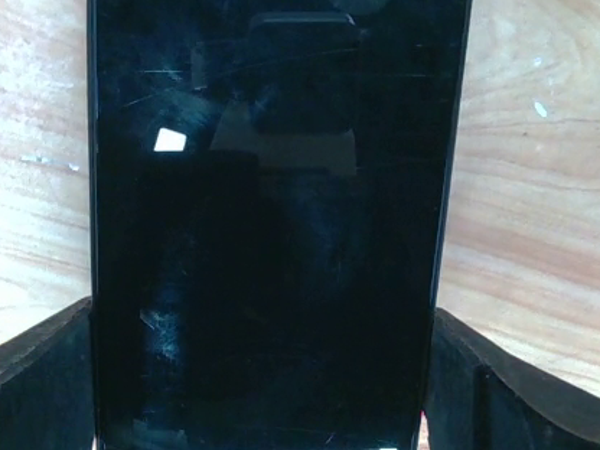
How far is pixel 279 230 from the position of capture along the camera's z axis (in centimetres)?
12.1

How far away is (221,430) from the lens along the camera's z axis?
13.1 centimetres

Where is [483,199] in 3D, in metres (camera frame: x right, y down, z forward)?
(0.044, -0.006, 0.151)

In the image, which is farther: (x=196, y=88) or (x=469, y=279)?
(x=469, y=279)

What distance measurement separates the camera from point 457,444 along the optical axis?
0.107 m

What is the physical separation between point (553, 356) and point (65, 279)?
0.132 metres

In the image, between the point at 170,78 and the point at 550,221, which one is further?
the point at 550,221

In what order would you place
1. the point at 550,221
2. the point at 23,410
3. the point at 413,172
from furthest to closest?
the point at 550,221 → the point at 413,172 → the point at 23,410

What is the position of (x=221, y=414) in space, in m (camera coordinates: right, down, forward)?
(-0.017, 0.040, 0.130)

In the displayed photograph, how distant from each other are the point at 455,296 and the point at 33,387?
104 millimetres

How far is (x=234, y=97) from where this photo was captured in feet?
0.378

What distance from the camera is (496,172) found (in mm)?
148

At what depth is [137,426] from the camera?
131 mm

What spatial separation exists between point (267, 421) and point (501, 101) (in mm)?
88

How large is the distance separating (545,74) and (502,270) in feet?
0.163

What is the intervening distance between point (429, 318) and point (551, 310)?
5.4 centimetres

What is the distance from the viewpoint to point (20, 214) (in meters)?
0.143

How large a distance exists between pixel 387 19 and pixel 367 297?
0.054 metres

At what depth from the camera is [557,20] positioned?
0.135m

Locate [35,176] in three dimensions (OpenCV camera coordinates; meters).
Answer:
(-0.060, -0.011, 0.139)

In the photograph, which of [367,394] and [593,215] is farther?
[593,215]

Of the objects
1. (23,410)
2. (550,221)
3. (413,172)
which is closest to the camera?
(23,410)

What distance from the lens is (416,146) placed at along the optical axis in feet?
0.391
